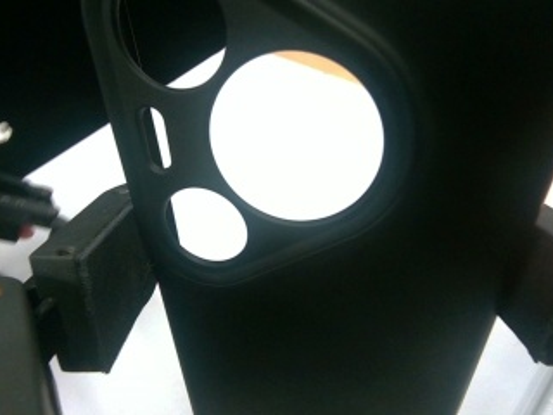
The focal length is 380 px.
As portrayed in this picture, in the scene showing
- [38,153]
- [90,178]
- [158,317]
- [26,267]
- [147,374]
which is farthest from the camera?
[38,153]

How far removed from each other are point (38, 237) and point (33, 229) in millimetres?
115

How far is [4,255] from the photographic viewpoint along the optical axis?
41.9 centimetres

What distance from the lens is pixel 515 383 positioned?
0.757 ft

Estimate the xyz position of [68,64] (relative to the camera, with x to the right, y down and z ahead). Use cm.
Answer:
(-41.0, -28.1, 73.9)

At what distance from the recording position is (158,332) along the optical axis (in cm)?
31.4

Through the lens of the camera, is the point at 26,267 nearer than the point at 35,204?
No

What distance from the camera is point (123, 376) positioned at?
29.6 centimetres

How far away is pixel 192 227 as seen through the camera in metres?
0.381

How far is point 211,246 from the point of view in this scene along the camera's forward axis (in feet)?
1.176

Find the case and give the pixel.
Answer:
(330, 294)

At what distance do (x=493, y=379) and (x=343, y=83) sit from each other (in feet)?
1.121

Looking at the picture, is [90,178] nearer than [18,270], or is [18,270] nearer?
[18,270]

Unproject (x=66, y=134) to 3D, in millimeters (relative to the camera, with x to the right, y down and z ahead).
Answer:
(-398, -140, 715)

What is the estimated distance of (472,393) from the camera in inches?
9.16

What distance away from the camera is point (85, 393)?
0.967 ft

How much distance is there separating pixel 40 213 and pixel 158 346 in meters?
0.144

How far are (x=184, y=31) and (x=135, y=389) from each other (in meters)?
0.857
